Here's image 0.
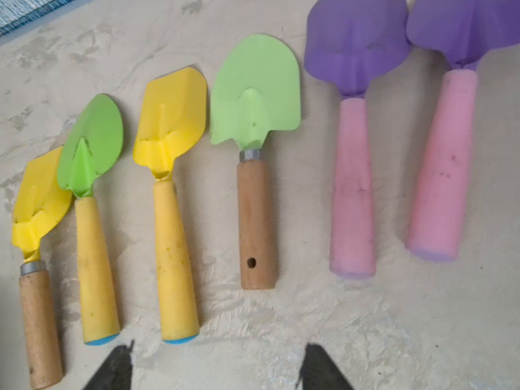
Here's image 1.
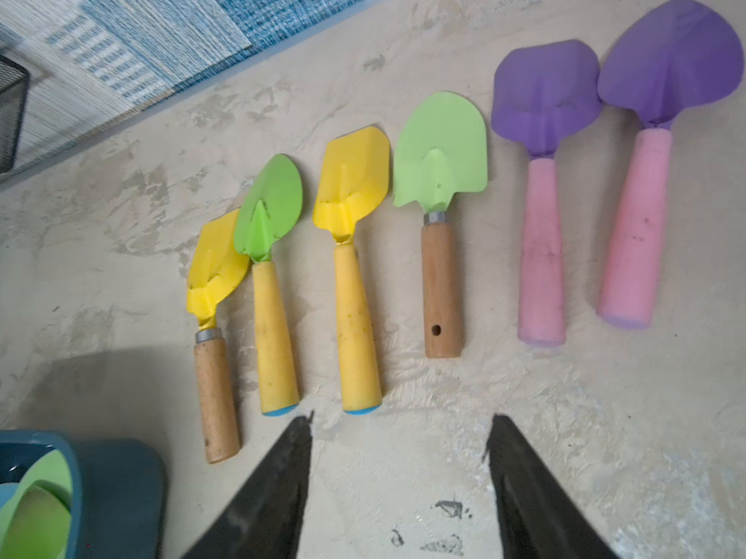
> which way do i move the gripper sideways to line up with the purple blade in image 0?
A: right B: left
A
